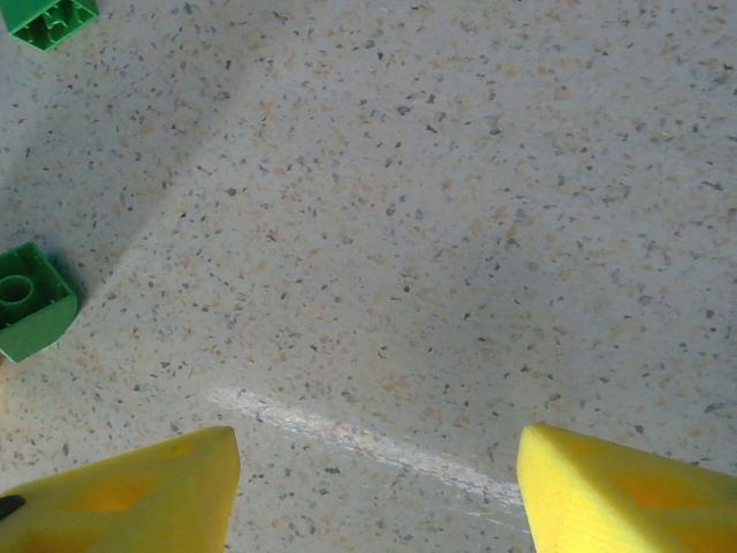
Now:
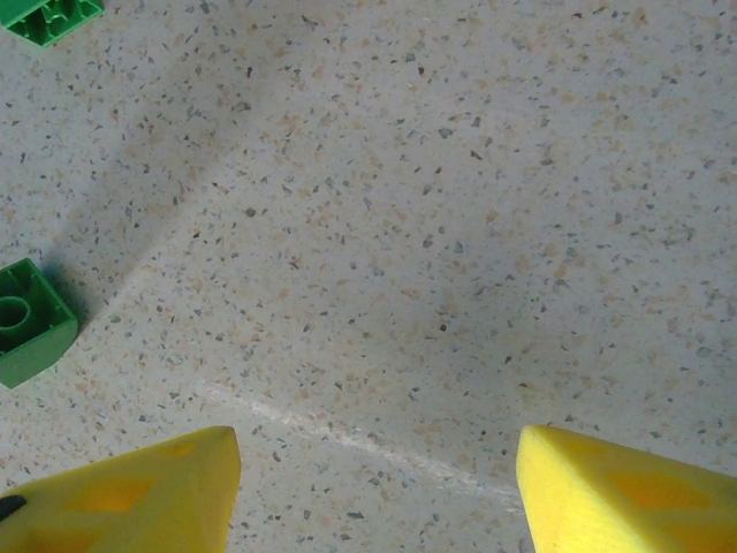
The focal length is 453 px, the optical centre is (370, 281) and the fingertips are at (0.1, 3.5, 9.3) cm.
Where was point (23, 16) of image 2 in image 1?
[27, 22]
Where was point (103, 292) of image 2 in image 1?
[100, 271]
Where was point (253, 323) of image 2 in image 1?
[236, 293]
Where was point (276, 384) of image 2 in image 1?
[258, 349]
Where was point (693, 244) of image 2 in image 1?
[630, 201]
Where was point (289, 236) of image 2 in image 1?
[266, 211]
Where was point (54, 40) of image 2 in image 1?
[55, 45]
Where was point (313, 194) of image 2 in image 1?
[287, 171]
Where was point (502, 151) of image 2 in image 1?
[455, 124]
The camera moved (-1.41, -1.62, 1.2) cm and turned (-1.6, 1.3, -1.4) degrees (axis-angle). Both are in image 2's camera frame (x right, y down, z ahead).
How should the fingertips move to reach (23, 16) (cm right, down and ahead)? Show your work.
Same point in image 1: (27, 22)
Lens distortion: small
With the camera's turn undone = (27, 22) rotated by (1.6, -1.3, 1.4) degrees = (11, -9)
Parallax in y = -9 - 16 = -25 px
Pixels from centre = -9 - 281 = -290 px
Depth = (focal length × move down - pixels from centre × move ahead) / parallax = (453 × (-1.62) - (-290) × 1.2) / (-25) = (-733.86 - (-348)) / (-25) = -385.86 / (-25) = 15.4 cm
Right of the camera = (x - centre x) × depth / focal length = (23 - 370) × 15.4 / 453 = -11.8 cm
Down from the camera = (y - centre y) × depth / focal length = (16 - 281) × 15.4 / 453 = -9.0 cm
Offset = (right, down, depth) - fingertips = (-11.8, -9.0, 15.4) - (0.1, 3.5, 9.3) = (-11.9, -12.5, 6.1) cm
Between the fingers? no
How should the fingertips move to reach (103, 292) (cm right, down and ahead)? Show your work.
Same point in image 1: (100, 271)
Lens distortion: small
With the camera's turn undone = (100, 271) rotated by (1.6, -1.3, 1.4) degrees = (86, 251)
Parallax in y = 251 - 292 = -41 px
Pixels from centre = 251 - 281 = -30 px
Depth = (focal length × move down - pixels from centre × move ahead) / parallax = (453 × (-1.62) - (-30) × 1.2) / (-41) = (-733.86 - (-36)) / (-41) = -697.86 / (-41) = 17.0 cm
Right of the camera ≈ -10.2 cm
Down from the camera ≈ 0.4 cm
Offset = (right, down, depth) - fingertips = (-10.2, 0.4, 17.0) - (0.1, 3.5, 9.3) = (-10.3, -3.1, 7.7) cm
Between the fingers? no
